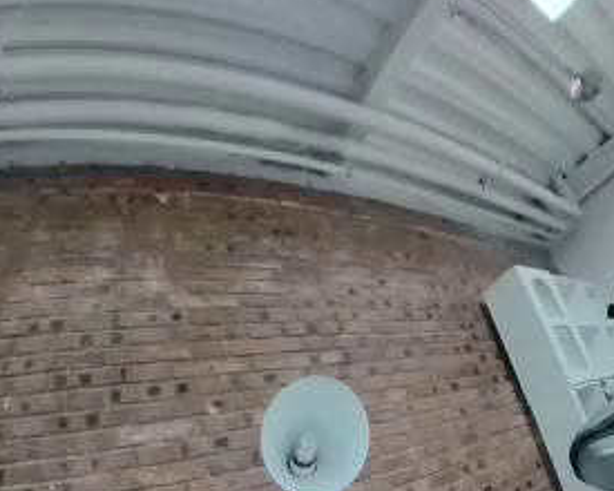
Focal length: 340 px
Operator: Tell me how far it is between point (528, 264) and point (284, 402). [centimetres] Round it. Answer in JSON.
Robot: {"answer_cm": 243}
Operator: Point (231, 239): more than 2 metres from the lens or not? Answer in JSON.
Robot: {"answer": false}
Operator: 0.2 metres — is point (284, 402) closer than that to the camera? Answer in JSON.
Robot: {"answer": false}
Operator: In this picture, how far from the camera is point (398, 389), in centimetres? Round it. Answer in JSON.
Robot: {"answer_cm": 116}
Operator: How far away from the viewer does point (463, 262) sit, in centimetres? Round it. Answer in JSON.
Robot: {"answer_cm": 188}
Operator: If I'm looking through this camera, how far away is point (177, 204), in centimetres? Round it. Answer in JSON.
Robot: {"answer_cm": 148}
